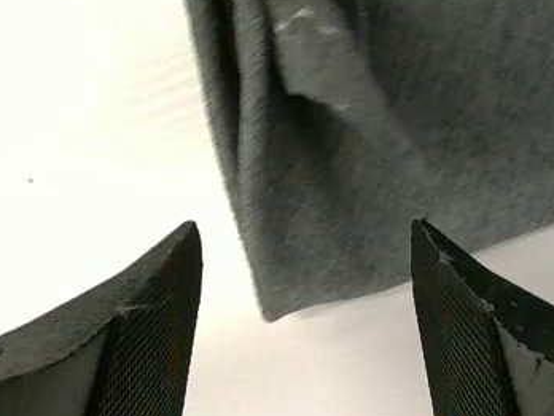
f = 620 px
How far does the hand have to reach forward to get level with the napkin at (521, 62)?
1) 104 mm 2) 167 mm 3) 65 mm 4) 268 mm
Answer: 3)
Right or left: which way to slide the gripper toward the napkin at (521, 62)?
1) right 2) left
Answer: 1)
